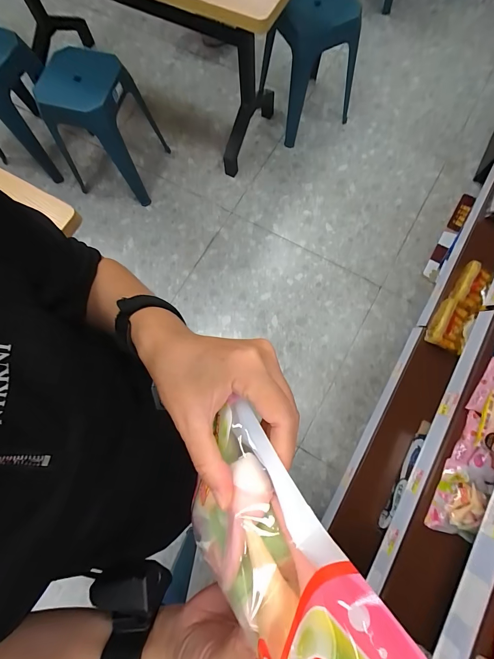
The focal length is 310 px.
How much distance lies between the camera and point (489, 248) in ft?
3.89

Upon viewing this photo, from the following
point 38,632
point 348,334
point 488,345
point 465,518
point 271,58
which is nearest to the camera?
point 38,632

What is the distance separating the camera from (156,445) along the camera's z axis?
1.255ft

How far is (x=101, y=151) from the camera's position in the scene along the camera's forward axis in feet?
5.19

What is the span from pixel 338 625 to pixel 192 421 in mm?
115

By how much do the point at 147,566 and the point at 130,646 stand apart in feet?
0.19

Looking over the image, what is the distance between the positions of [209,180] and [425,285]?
114.5cm

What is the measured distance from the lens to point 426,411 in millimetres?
1097

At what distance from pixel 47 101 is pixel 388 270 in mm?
1526

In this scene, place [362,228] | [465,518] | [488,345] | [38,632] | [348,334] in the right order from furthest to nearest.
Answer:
1. [362,228]
2. [348,334]
3. [488,345]
4. [465,518]
5. [38,632]

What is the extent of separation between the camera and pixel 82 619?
27.7 centimetres

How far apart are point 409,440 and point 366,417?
202mm

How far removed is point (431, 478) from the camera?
776mm

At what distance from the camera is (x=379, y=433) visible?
116.8cm

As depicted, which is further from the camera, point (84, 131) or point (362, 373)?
point (84, 131)

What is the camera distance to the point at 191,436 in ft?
0.60

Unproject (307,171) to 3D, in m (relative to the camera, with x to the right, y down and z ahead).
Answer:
(0.310, -0.809, 1.572)

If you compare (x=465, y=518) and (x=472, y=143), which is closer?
(x=465, y=518)

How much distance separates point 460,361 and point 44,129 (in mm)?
2172

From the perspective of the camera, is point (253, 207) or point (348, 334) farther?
point (253, 207)

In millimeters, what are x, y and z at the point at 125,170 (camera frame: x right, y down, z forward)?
(-518, -676, 1308)

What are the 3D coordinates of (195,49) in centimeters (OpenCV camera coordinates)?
(-28.9, -157.3, 172.3)

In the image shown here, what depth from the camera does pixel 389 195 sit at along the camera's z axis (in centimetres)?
151.8
